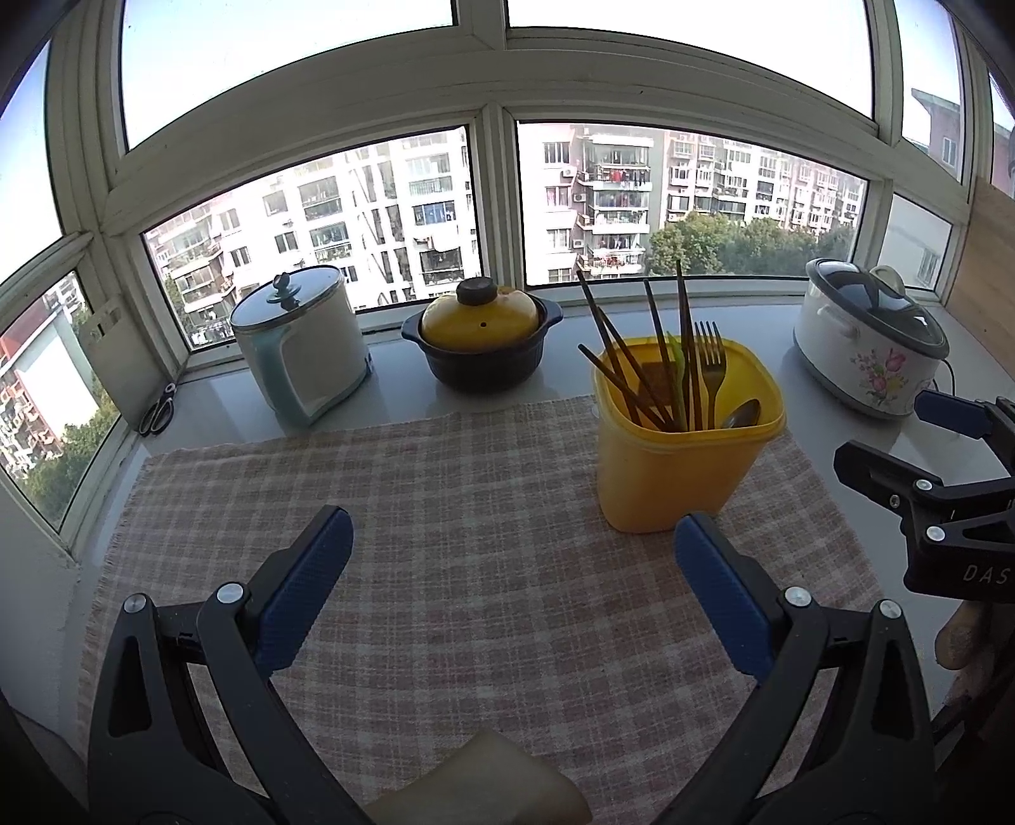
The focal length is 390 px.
Input: What is the real-world size of the yellow lid at its longest?
Output: 140 mm.
Input: Which is at less depth: the yellow lid or the yellow plastic tub?
Output: The yellow plastic tub.
Input: The spoon at (745, 416) from the yellow lid at (484, 316), distance?
Output: 295 mm.
Input: Looking at this photo, what's the depth of the pink-and-cream checked woven cloth?
Output: 290 mm.
